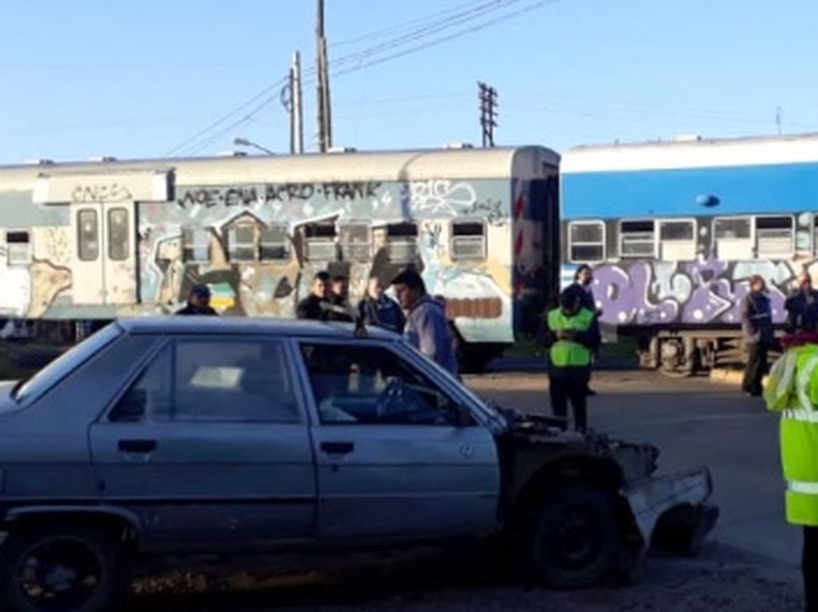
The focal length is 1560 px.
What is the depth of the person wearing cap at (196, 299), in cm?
1233.6
